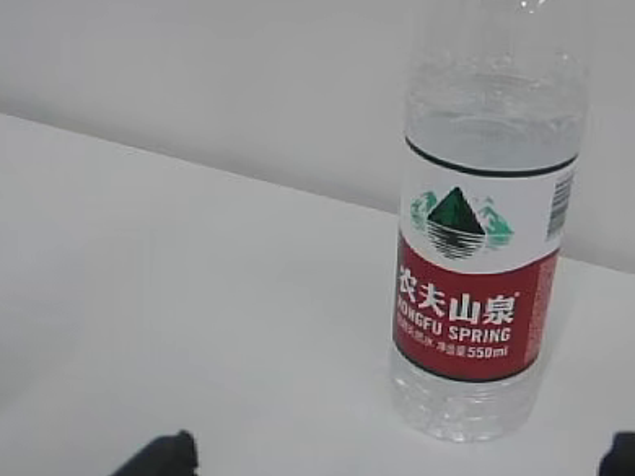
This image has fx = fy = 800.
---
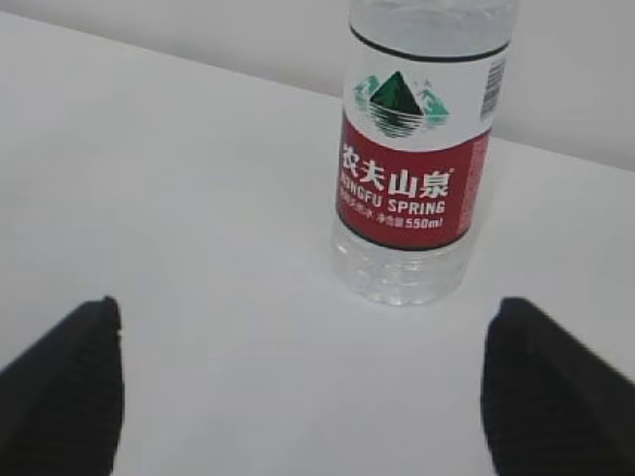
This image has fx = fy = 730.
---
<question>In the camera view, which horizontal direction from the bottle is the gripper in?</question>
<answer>left</answer>
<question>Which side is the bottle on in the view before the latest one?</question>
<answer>right</answer>
